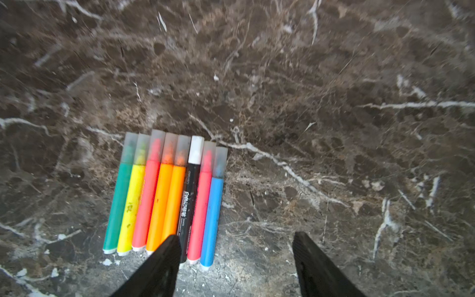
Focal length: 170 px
Input: With 5 centimetres more along my pointing direction, would I still be short of the pens at (164, 195)? True or false?
Output: True
Input: Tell me the sideways distance I'd have to cover to line up with the pens at (164, 195). In cm, please. Round it. Tell me briefly.
Output: Estimate: 9 centimetres to the left.
